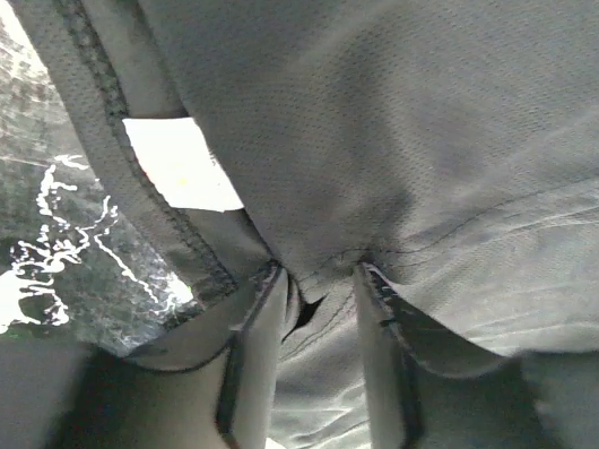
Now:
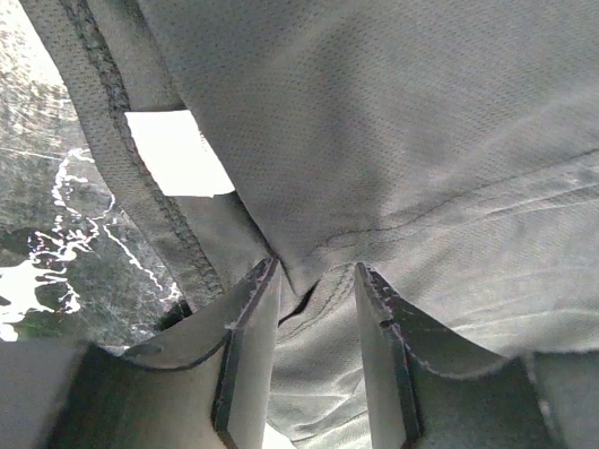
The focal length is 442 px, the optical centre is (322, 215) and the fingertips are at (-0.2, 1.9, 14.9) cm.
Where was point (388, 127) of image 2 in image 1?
[414, 140]
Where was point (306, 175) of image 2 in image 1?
[321, 190]
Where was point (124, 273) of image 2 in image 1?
[117, 284]
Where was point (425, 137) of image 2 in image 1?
[452, 150]
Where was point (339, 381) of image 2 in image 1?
[342, 396]
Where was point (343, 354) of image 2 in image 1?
[347, 369]
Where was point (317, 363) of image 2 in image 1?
[320, 378]
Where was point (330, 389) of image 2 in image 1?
[333, 404]
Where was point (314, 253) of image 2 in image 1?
[324, 267]
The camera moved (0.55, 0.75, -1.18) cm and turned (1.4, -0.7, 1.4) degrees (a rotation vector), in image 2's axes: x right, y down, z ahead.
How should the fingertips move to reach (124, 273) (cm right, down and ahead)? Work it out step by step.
Match in image 1: (117, 284)
Lens distortion: small
Without the rotation = (117, 284) rotated by (-1.4, 0.7, -1.4) degrees = (125, 300)
Shift in y = 300 − 273 = 27 px
Pixels from centre = 300 − 215 = 85 px
Depth = (focal length × move down − pixels from centre × move ahead) ÷ shift = (442 × 0.75 − 85 × (-1.18)) ÷ 27 = (331.5 − (-100.3)) ÷ 27 = 431.8 ÷ 27 = 16.0 cm
Right of the camera = (x − centre x) × depth ÷ focal length = (124 − 322) × 16.0 ÷ 442 = -7.2 cm
Down from the camera = (y − centre y) × depth ÷ focal length = (273 − 215) × 16.0 ÷ 442 = 2.1 cm
From the fingertips = (right, down, depth) − fingertips = (-7.2, 2.1, 16.0) − (-0.2, 1.9, 14.9) = (-7.0, 0.2, 1.1) cm
Between the fingers? no
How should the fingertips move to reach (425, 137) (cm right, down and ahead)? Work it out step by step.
Match in image 1: (452, 150)
Lens distortion: small
Without the rotation = (452, 150) rotated by (-1.4, 0.7, -1.4) degrees = (456, 158)
Shift in x = 456 − 425 = 31 px
Pixels from centre = 456 − 322 = 134 px
Depth = (focal length × move right − pixels from centre × move ahead) ÷ shift = (442 × 0.55 − 134 × (-1.18)) ÷ 31 = (243.1 − (-158.12)) ÷ 31 = 401.22 ÷ 31 = 12.9 cm
Right of the camera = (x − centre x) × depth ÷ focal length = (425 − 322) × 12.9 ÷ 442 = 3.0 cm
Down from the camera = (y − centre y) × depth ÷ focal length = (137 − 215) × 12.9 ÷ 442 = -2.3 cm
From the fingertips = (right, down, depth) − fingertips = (3.0, -2.3, 12.9) − (-0.2, 1.9, 14.9) = (3.2, -4.2, -2.0) cm
Between the fingers? no
